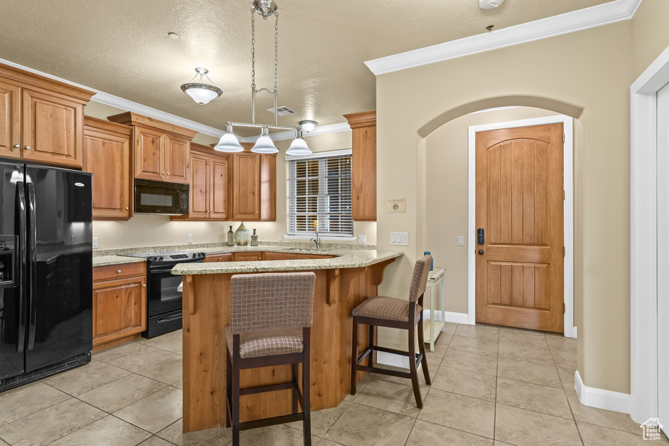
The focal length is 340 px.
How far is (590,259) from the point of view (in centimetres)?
235

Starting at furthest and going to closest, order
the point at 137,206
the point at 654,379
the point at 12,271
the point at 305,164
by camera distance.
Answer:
the point at 305,164 > the point at 137,206 > the point at 12,271 > the point at 654,379

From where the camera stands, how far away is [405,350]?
2.96 metres

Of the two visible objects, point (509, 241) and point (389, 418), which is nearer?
point (389, 418)

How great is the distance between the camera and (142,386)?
266 centimetres

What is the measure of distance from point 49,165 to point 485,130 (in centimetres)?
457

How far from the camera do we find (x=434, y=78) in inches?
113

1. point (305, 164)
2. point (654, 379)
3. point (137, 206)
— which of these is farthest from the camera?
point (305, 164)

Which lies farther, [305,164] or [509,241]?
[305,164]

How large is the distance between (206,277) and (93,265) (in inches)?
76.6

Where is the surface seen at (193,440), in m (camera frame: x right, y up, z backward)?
(-0.83, -1.27, -1.99)

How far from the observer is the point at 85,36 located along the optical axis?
2.65 m

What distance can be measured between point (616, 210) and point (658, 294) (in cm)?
56

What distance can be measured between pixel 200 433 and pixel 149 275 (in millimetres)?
2243

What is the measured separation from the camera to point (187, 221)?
492 centimetres

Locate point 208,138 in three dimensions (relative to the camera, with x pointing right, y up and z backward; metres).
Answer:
(-1.99, 1.34, -5.35)

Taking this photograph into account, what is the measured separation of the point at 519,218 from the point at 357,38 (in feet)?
9.16

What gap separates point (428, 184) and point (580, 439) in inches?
122

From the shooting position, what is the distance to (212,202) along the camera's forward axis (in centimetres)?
509

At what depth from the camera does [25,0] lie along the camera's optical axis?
222 cm

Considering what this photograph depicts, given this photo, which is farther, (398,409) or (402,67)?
(402,67)

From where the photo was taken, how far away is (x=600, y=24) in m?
2.32

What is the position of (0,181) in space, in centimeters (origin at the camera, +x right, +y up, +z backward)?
(-249, 31, -253)
